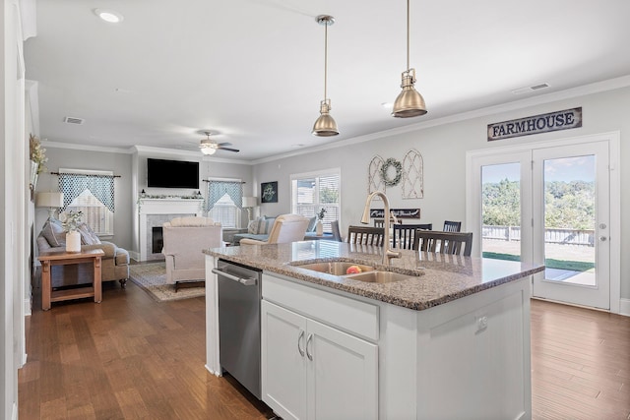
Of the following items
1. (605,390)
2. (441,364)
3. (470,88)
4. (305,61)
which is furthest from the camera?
(470,88)

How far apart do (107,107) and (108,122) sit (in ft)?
3.16

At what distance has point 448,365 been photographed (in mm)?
1344

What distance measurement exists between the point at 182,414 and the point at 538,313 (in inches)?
148

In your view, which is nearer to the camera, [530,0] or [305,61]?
[530,0]

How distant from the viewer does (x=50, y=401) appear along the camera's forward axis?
86.4 inches

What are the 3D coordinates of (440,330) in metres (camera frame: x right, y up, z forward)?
(0.46, -0.44, 1.32)

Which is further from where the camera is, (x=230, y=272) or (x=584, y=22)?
(x=584, y=22)

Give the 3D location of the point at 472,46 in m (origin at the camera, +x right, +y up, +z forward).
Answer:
(1.38, 1.42, 3.12)

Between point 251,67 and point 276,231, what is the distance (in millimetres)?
2245

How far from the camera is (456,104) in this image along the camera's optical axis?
481 cm

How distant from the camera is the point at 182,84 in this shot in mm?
4027

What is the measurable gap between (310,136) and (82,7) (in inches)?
184

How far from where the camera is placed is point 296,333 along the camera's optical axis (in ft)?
5.74

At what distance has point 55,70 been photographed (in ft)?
11.8

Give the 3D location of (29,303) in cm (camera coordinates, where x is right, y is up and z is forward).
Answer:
(-320, -105, 400)

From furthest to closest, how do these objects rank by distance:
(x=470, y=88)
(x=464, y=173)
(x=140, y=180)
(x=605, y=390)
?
(x=140, y=180), (x=464, y=173), (x=470, y=88), (x=605, y=390)

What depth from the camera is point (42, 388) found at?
7.74 ft

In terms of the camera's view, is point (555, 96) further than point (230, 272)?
Yes

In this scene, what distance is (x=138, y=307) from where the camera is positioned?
4.23 m

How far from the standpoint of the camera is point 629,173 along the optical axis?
383 cm

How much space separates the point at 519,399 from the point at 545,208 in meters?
3.37

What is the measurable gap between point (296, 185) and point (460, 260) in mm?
6798
